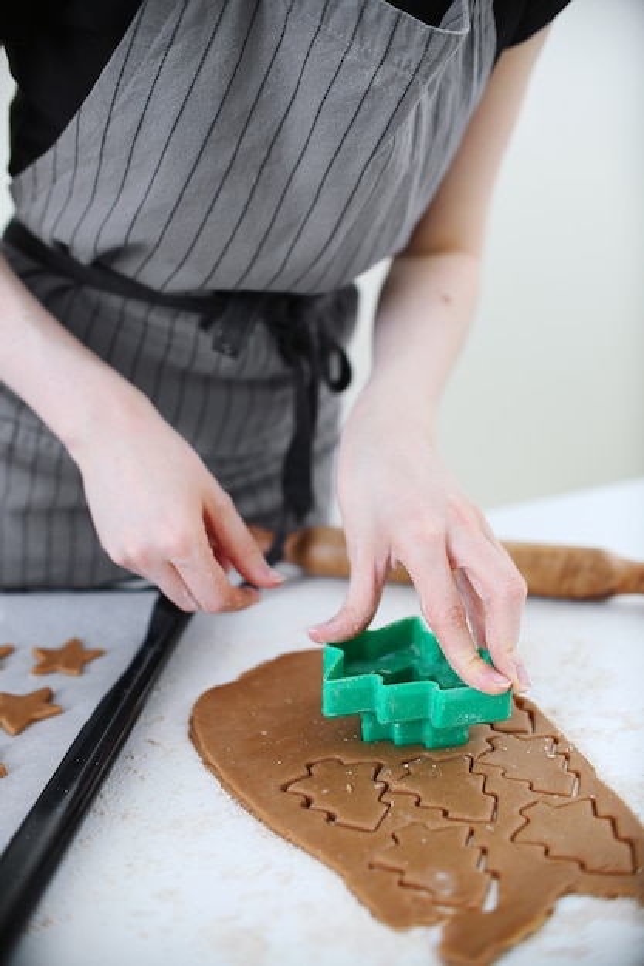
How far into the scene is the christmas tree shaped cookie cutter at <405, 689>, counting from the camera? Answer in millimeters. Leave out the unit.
723

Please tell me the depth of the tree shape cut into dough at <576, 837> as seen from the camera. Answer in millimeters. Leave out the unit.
678

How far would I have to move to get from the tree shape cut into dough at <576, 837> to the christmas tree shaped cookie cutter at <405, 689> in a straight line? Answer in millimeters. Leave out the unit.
108

